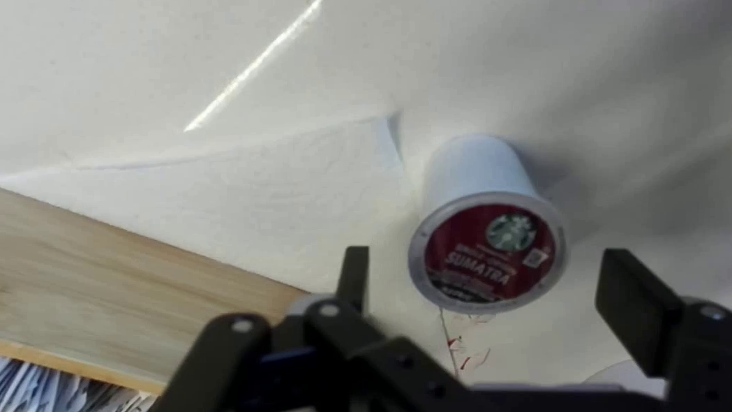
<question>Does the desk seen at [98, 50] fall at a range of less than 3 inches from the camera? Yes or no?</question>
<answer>No.</answer>
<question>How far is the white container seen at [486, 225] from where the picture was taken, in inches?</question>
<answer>5.7 inches.</answer>
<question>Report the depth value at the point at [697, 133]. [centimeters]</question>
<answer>17.6 centimeters.</answer>
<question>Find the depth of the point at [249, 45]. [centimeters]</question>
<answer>16.6 centimeters.</answer>
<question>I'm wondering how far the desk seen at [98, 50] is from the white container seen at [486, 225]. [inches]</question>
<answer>5.3 inches.</answer>
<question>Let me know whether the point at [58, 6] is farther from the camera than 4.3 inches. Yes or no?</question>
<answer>Yes.</answer>
